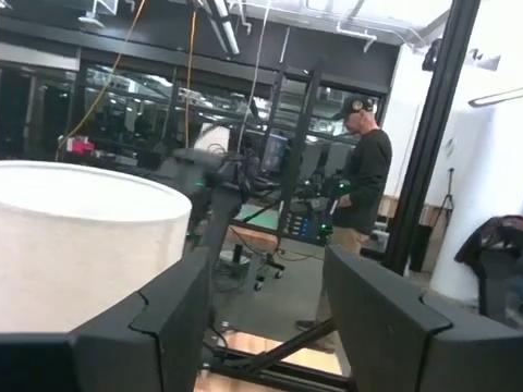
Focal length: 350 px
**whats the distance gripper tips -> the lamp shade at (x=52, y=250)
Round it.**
About 14 centimeters

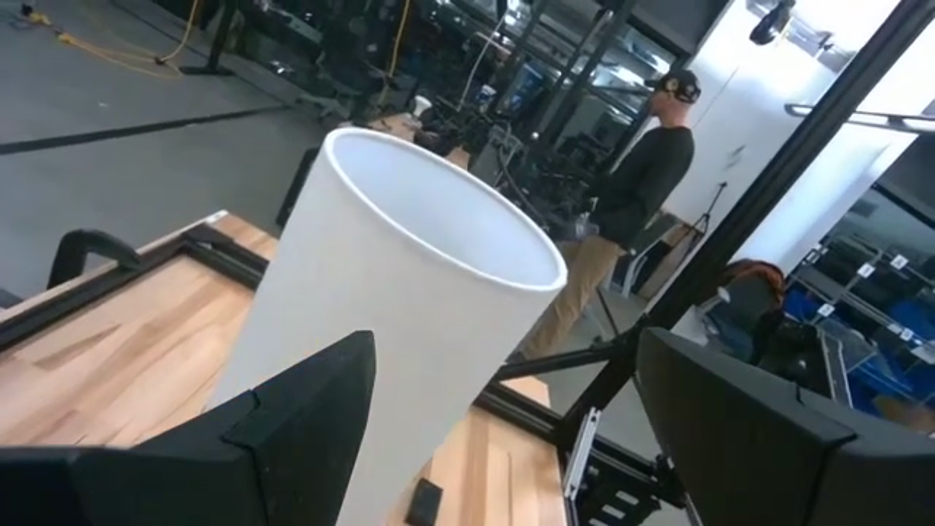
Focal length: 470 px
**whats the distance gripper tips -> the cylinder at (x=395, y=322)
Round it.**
About 12 centimeters

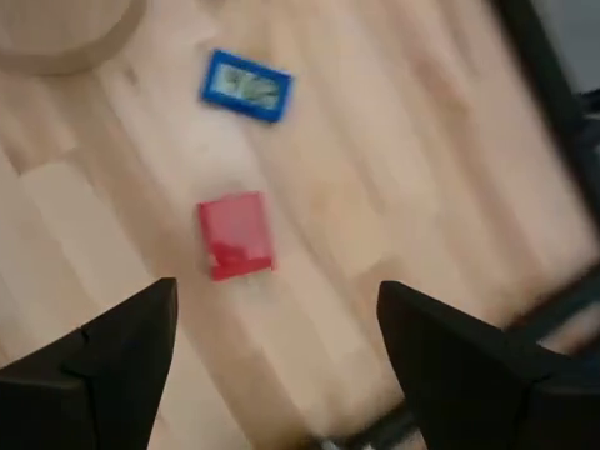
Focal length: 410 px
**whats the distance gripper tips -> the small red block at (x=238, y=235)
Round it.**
About 17 centimeters

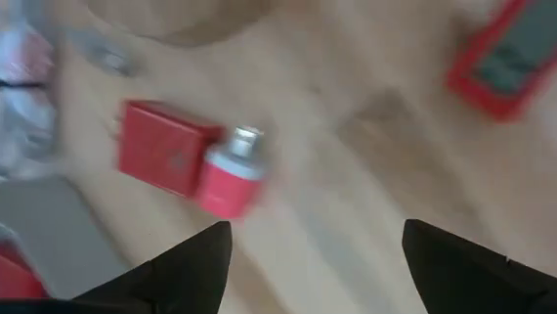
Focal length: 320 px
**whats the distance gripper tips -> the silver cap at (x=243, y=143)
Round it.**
About 9 centimeters

